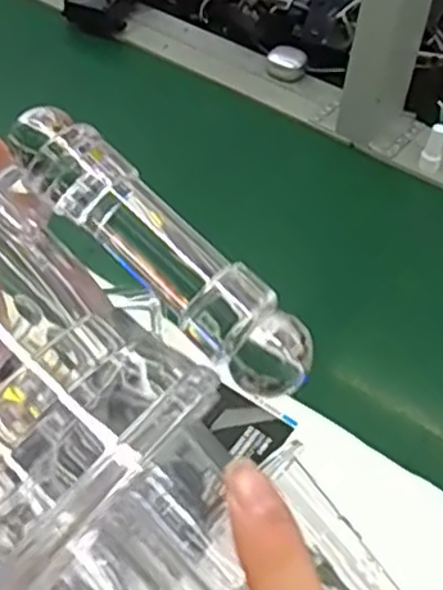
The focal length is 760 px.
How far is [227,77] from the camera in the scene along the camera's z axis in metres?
0.852

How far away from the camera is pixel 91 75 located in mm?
919

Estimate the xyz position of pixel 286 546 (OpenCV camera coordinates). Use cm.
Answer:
(1.3, 5.0, 16.4)

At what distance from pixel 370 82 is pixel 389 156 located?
8.3 centimetres

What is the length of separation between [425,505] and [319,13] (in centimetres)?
55.2

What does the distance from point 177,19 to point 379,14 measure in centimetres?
31.4

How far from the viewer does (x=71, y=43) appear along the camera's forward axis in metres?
0.909

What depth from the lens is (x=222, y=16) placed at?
882 mm

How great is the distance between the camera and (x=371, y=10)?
658 millimetres

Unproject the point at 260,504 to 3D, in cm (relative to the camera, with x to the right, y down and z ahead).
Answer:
(0.8, 4.3, 16.9)

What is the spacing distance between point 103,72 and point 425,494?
63.4 centimetres

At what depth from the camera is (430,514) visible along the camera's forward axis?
0.500m

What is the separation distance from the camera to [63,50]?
917 millimetres

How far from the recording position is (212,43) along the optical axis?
0.878 m

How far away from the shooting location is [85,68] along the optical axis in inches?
36.13

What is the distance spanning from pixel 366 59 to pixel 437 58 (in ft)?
0.429

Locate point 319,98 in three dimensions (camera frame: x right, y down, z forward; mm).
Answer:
(108, -218, 819)
